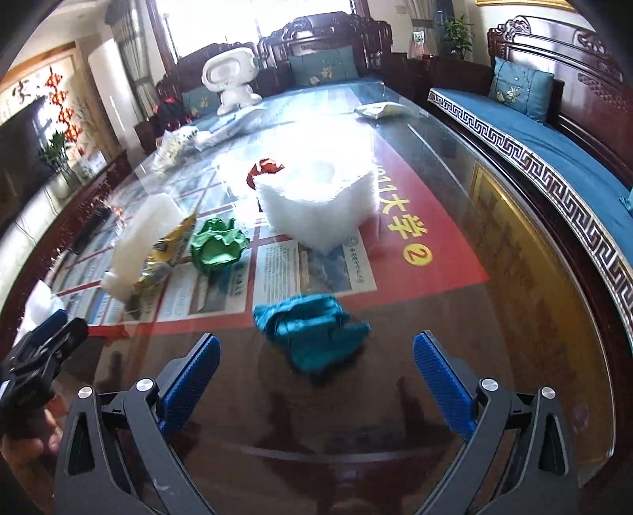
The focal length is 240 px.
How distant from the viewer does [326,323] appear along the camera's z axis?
5.22 inches

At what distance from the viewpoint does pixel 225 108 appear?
87.5 centimetres

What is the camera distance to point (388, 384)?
0.431 ft

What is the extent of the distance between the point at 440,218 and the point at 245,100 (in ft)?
3.376

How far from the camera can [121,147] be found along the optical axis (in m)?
1.639

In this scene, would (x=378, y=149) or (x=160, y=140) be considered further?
(x=160, y=140)

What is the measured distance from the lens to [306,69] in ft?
4.835

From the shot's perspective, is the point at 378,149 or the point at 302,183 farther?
the point at 378,149

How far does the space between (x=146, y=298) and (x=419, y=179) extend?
344 millimetres

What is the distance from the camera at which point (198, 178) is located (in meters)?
0.396

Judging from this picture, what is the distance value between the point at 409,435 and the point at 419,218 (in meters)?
0.187

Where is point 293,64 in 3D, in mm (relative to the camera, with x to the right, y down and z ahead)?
(-173, -1630, 1463)

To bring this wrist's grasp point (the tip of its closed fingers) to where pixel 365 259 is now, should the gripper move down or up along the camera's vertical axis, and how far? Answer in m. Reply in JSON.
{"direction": "up", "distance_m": 0.042}

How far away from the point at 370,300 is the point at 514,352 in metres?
0.117

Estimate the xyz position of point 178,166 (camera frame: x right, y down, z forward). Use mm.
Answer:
(-334, -242, 489)

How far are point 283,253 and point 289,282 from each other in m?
0.035

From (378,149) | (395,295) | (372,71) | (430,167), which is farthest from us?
(372,71)

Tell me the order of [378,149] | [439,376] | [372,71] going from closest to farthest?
[439,376] < [378,149] < [372,71]

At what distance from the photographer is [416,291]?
0.555 ft

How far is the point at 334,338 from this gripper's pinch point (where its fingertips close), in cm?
1.3

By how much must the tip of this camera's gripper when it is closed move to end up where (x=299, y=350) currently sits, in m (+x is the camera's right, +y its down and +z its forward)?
(-0.010, 0.010, 0.001)

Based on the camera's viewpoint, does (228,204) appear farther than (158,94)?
No

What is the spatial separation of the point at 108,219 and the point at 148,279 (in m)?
0.404

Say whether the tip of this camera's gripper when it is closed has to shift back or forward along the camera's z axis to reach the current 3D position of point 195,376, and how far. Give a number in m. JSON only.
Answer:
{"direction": "back", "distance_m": 0.046}

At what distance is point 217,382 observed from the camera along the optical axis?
149 mm

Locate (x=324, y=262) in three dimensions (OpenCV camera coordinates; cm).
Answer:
(0.8, -0.3, 20.4)

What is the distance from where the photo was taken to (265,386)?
0.473 ft
